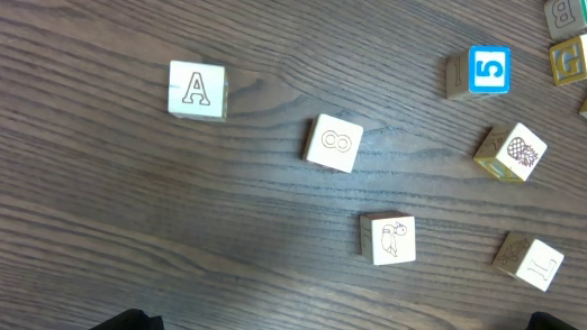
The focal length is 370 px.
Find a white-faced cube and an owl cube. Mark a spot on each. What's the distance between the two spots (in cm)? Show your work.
White-faced cube: at (197, 80), depth ≈ 20.9 cm
Owl cube: at (512, 150), depth ≈ 25.1 cm
Gap across the image ≈ 20.5 cm
Depth gap = 25.1 - 20.9 = 4.2 cm
Distance = sqrt(gap across the image^2 + depth gap^2) = sqrt(20.5^2 + 4.2^2) = 20.9 cm
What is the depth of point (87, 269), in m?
0.234
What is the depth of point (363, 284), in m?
0.271
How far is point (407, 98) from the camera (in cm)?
26.4
